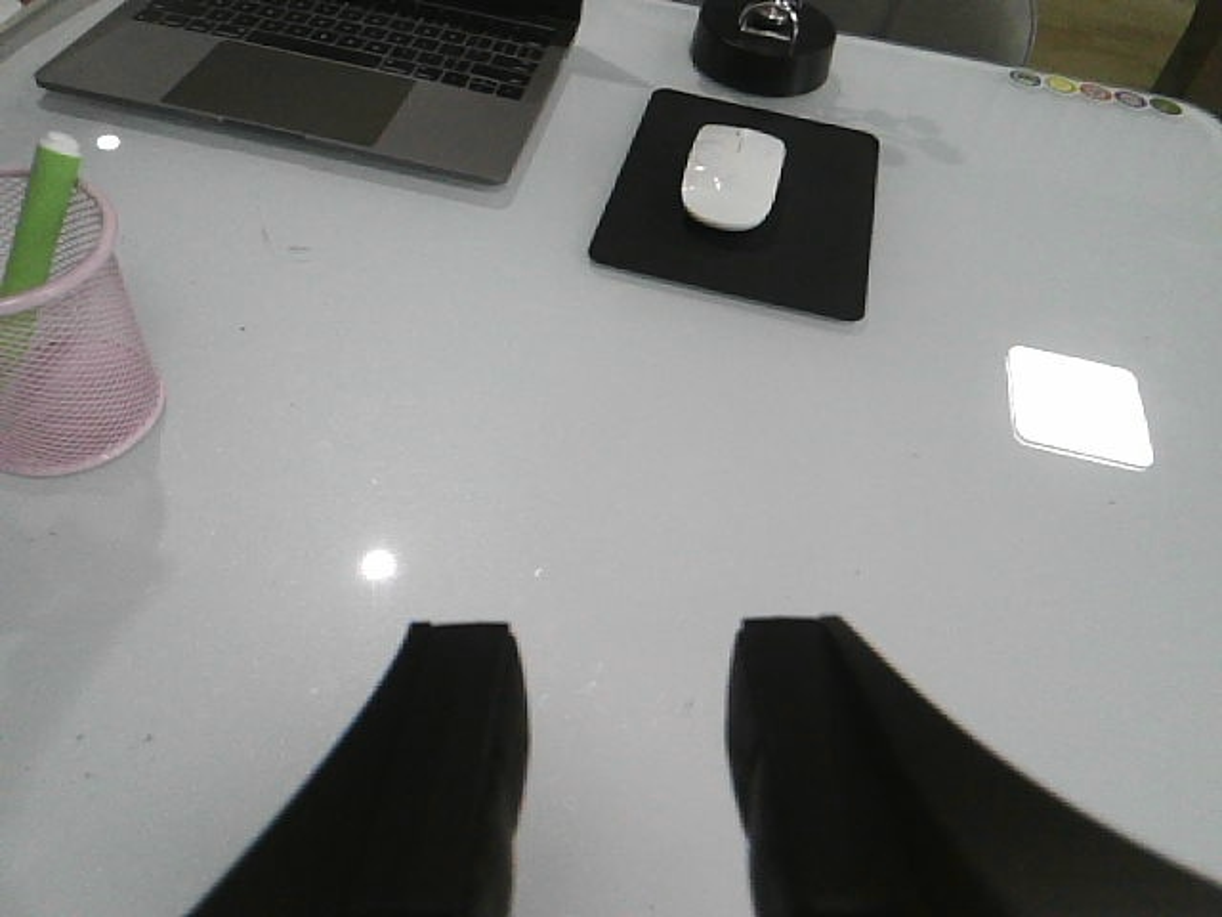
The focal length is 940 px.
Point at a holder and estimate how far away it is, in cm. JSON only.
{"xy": [56, 352], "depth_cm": 37.2}
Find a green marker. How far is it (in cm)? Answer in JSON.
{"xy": [33, 213], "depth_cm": 37.6}
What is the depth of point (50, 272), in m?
0.392
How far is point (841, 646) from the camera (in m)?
0.105
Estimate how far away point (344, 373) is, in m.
0.469
